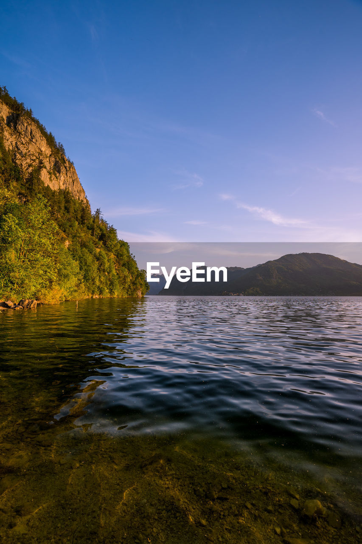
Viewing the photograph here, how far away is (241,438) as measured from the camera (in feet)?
17.6

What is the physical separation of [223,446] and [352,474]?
2.18 metres

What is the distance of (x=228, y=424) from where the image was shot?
236 inches

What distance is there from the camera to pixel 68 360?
11.3m

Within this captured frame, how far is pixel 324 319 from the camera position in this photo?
106 ft

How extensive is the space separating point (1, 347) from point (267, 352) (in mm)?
14152

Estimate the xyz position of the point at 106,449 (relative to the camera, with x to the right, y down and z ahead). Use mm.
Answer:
(-1388, 3320, 4766)

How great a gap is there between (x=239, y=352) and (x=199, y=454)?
9.56 m

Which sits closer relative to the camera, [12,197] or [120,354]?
[120,354]

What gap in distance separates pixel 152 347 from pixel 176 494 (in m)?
11.2

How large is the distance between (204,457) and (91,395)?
13.6ft

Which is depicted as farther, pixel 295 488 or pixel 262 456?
pixel 262 456

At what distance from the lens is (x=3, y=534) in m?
3.00

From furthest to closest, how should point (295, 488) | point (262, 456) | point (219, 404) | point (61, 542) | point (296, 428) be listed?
point (219, 404) → point (296, 428) → point (262, 456) → point (295, 488) → point (61, 542)

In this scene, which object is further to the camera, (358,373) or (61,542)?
(358,373)

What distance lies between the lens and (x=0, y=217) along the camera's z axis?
35.3m

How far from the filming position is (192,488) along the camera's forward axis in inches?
152

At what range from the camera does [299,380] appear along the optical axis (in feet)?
30.8

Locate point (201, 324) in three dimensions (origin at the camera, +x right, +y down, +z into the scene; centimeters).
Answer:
(205, 531, 2561)

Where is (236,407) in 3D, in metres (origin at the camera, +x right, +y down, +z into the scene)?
(1.52, 3.71, 7.00)

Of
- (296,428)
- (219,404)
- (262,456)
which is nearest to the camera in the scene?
(262,456)

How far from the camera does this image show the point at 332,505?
3584 millimetres

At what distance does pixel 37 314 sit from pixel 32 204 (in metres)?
18.4
